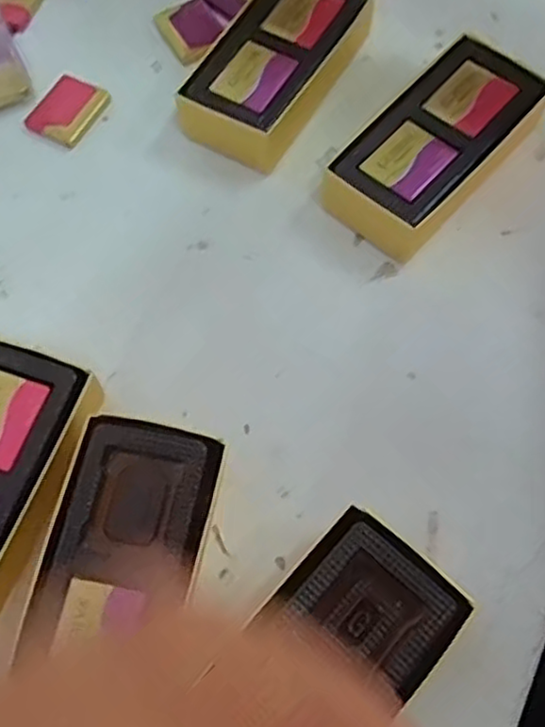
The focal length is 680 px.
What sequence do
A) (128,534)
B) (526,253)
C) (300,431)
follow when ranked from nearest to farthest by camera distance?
(128,534) → (300,431) → (526,253)

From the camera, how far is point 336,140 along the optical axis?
37.2cm

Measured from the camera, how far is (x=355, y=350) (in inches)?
12.85

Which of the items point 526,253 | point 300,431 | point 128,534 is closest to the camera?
point 128,534

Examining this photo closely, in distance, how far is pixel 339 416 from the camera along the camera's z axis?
313mm

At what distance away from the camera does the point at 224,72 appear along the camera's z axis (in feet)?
1.161

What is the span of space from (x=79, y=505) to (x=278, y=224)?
0.565 feet

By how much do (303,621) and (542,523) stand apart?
114 millimetres

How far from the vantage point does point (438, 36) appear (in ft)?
1.309

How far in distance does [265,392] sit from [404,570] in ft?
0.340

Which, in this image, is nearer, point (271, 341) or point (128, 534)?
point (128, 534)

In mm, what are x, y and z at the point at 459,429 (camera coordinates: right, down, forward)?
(85, 30, 312)

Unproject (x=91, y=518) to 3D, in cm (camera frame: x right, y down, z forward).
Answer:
(-7.2, 6.2, 27.0)

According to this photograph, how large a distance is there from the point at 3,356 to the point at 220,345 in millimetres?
98

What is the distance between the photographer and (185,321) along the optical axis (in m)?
0.332

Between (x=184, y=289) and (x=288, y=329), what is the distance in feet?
0.183

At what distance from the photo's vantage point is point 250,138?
34.3 centimetres

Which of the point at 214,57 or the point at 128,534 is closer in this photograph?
the point at 128,534

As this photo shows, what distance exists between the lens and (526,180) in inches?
14.20

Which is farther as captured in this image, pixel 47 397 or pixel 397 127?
pixel 397 127

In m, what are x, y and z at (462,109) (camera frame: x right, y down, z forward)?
(0.094, -0.125, 0.342)

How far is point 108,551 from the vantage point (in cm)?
26.4

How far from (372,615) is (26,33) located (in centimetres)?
37.2
